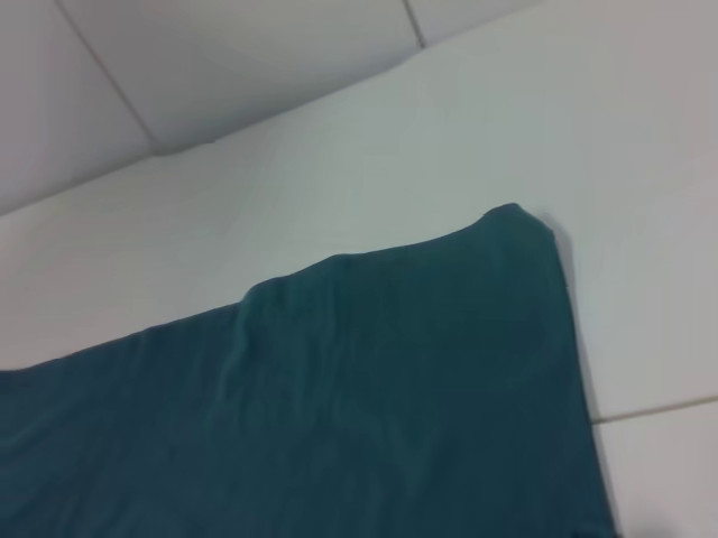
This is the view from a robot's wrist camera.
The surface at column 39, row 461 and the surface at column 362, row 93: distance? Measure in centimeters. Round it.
From the surface at column 39, row 461 to the surface at column 362, row 93 it is 50 centimeters.

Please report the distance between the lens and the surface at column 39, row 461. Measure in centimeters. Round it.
The depth of the surface at column 39, row 461 is 51 centimeters.

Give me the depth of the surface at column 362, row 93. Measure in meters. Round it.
In this image, the depth of the surface at column 362, row 93 is roughly 0.79 meters.

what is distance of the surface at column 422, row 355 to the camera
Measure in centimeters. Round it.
From where the picture was taken, the surface at column 422, row 355 is about 42 centimeters away.

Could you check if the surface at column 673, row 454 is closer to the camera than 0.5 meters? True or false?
True.

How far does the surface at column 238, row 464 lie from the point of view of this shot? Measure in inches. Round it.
The surface at column 238, row 464 lies at roughly 16 inches from the camera.

